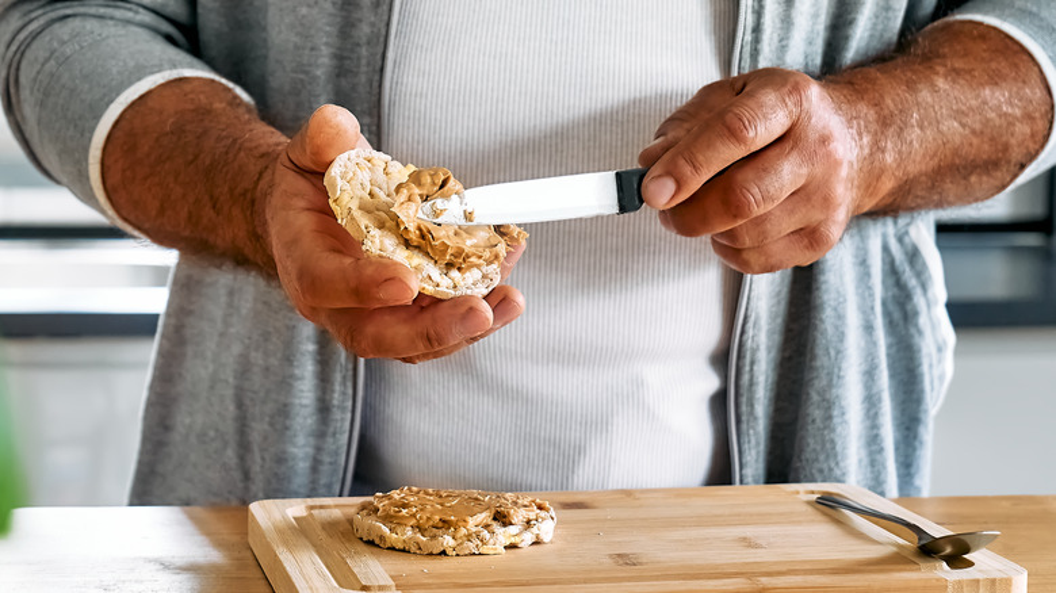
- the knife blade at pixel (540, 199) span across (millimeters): 20
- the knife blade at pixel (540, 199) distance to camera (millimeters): 779
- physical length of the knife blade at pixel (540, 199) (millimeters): 110
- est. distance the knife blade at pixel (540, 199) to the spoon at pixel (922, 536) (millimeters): 250
